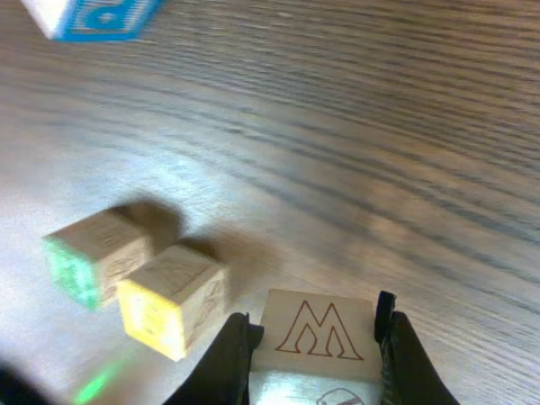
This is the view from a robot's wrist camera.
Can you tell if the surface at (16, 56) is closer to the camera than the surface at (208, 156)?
Nope.
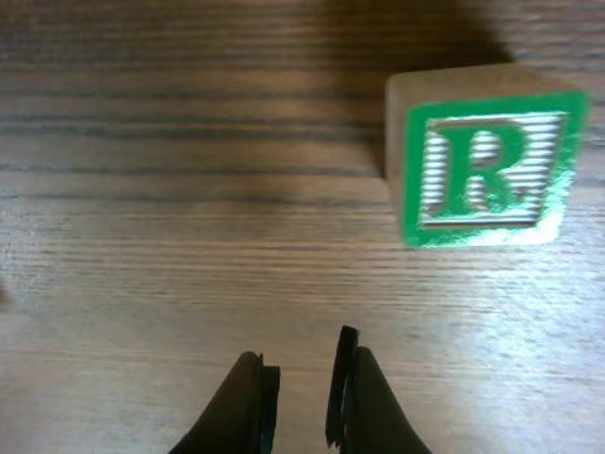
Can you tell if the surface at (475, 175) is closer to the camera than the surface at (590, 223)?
Yep.
